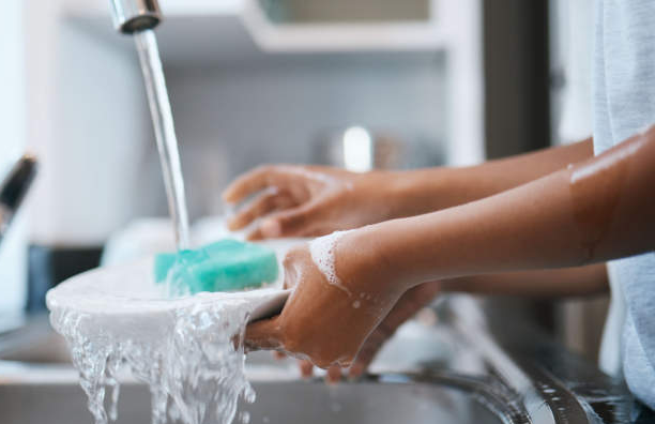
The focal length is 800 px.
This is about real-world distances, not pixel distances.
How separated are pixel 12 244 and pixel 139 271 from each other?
72cm

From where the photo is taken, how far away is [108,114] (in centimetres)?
160

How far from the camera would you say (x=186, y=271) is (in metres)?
0.50

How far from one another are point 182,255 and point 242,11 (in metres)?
0.99

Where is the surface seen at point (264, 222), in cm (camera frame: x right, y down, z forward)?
(-5, 1, 65)

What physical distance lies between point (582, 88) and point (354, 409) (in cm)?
41

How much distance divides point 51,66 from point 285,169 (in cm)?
75

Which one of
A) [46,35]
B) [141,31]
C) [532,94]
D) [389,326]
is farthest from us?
[532,94]

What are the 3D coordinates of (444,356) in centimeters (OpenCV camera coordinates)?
(12, 15, 85)

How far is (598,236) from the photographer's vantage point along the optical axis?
38 centimetres

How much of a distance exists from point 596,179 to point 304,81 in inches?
63.1

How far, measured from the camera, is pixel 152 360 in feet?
1.48

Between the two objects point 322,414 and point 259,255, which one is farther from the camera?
point 322,414

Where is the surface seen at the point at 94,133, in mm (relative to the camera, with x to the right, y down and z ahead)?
(-446, -151, 1513)

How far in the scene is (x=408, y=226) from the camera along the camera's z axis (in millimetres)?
419

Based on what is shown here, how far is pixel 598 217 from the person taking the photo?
14.7 inches

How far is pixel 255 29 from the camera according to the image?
156 centimetres

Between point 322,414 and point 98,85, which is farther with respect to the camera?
point 98,85

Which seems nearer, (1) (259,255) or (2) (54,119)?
(1) (259,255)

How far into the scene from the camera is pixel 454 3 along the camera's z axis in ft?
5.21

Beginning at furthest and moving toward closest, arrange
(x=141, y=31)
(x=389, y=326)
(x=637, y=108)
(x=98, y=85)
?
(x=98, y=85) → (x=389, y=326) → (x=141, y=31) → (x=637, y=108)

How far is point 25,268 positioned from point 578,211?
1.01 metres

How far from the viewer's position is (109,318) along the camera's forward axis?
44 centimetres
